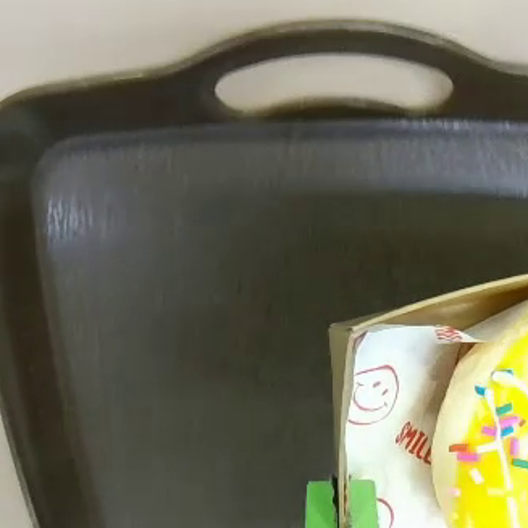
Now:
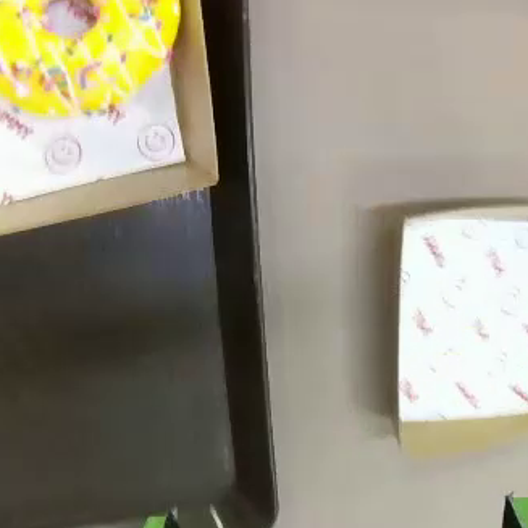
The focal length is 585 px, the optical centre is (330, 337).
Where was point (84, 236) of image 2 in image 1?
out of view
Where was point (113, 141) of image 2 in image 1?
hidden
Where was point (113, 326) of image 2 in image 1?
out of view
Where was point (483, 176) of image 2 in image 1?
out of view
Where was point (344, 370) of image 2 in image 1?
out of view
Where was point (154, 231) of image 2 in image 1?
out of view
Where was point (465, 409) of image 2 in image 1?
out of view
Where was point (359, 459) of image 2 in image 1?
out of view
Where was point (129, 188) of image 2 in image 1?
out of view
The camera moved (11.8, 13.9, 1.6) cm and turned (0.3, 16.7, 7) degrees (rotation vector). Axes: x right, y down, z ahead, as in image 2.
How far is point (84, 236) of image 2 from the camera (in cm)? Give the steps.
Same point in image 1: out of view, so can't triangulate
Depth ≈ 26.8 cm
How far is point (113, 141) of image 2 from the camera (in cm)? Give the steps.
Same point in image 1: hidden, so can't triangulate
Depth ≈ 25.4 cm
